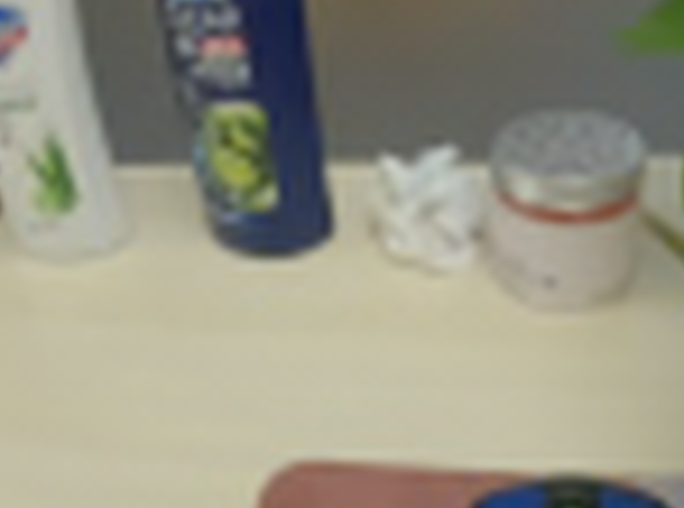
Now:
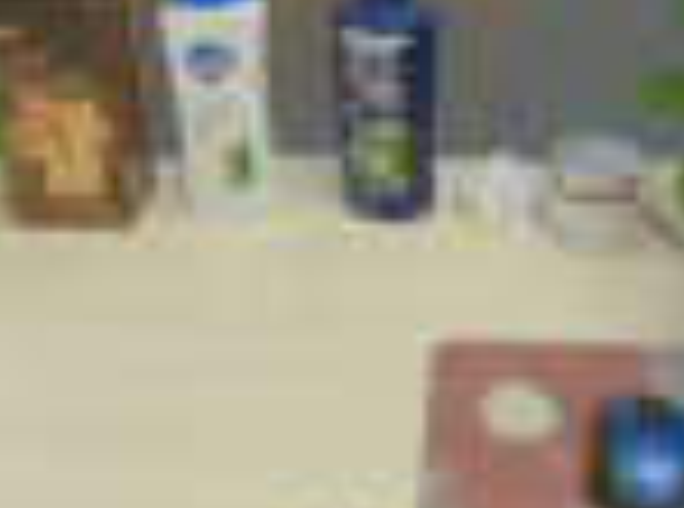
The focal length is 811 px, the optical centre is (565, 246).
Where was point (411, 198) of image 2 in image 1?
[289, 220]
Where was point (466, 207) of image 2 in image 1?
[378, 233]
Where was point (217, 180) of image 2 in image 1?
[31, 199]
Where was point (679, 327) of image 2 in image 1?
out of view
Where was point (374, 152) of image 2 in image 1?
[225, 151]
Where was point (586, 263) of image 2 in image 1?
[558, 321]
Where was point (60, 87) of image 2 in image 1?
out of view
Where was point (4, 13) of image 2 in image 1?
out of view
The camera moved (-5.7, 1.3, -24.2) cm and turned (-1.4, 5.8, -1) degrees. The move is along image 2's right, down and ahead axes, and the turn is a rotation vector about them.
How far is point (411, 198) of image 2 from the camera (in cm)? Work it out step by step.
Match in image 1: (289, 220)
Lens distortion: too large to triangulate
Depth ≈ 61.5 cm
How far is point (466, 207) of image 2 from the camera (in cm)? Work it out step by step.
Match in image 1: (378, 233)
Lens distortion: small
With the camera's turn undone = (378, 233) rotated by (1.4, -5.8, 1) degrees = (289, 208)
Parallax in x = 289 - 466 = -177 px
Pixels from centre = 289 - 565 = -276 px
Depth = (focal length × move right - pixels from centre × move ahead) / parallax = (811 × (-5.7) - (-276) × (-24.2)) / (-177) = (-4622.7 - 6679.2) / (-177) = -11301.9 / (-177) = 63.9 cm
